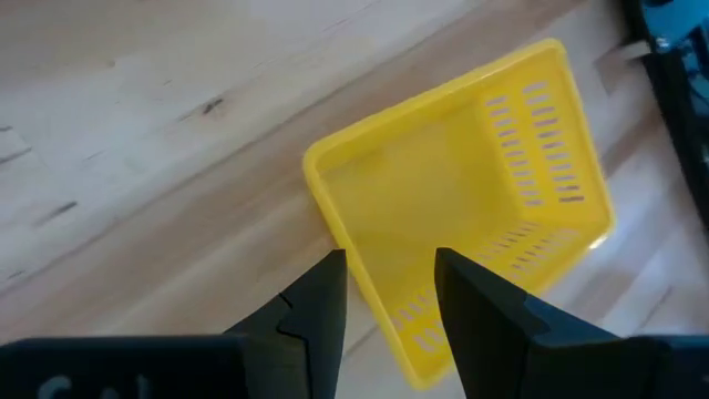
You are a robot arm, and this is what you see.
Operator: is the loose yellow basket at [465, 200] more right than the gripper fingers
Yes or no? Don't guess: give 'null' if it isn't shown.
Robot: Yes.
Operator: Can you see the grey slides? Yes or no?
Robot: No.
